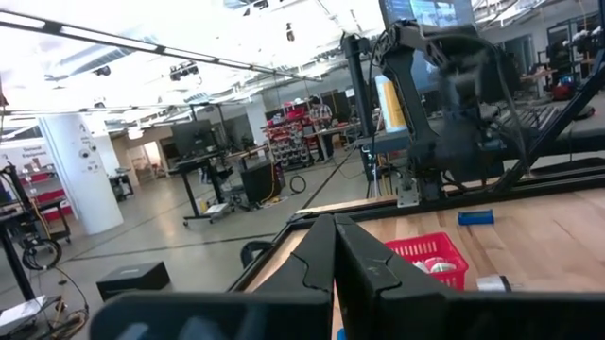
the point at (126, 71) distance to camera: 4.94 m.
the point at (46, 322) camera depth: 2.47 m.
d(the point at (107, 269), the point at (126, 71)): 3.22 m.
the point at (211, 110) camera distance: 5.48 m.
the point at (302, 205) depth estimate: 3.94 m.
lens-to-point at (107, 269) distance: 3.38 m.
